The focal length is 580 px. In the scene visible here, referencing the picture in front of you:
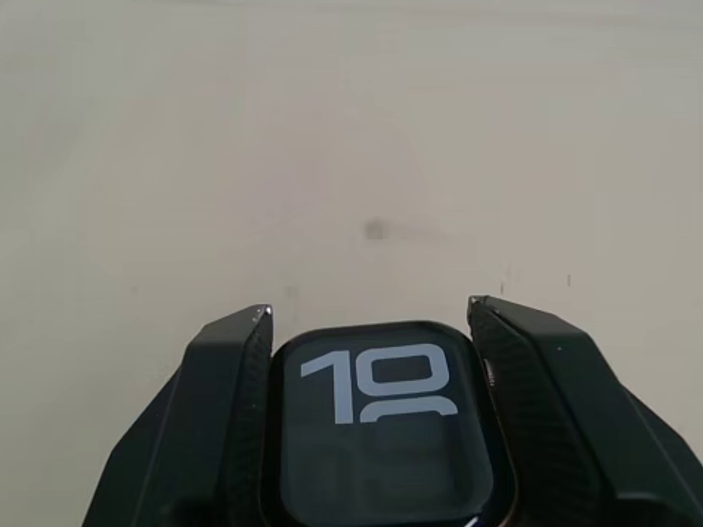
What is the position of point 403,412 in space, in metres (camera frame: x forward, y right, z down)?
(0.085, 0.007, 0.022)

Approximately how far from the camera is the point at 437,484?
76 millimetres

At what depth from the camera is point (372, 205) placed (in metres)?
0.188

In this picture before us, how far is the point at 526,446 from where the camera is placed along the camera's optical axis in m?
0.077

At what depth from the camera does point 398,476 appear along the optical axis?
7.7 centimetres

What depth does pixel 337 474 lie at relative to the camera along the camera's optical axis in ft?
0.257

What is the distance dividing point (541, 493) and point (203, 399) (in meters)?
0.043

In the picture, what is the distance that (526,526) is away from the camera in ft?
0.256

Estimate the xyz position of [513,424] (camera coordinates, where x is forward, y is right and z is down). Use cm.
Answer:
(8.3, 2.2, 2.3)

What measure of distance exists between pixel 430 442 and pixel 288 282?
91 mm

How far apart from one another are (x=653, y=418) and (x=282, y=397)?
0.050 m

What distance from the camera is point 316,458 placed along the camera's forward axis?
80 millimetres

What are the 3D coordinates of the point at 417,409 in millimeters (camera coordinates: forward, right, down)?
(85, 9, 21)

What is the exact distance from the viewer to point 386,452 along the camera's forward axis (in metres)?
0.080

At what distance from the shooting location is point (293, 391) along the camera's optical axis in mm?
90

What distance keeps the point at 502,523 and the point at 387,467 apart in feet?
0.052
